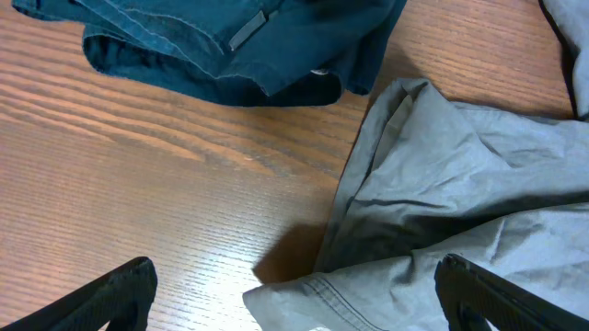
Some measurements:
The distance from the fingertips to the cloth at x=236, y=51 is 14.5 cm.
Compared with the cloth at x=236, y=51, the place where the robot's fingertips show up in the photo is lower.
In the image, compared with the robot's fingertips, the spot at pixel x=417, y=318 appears lower.
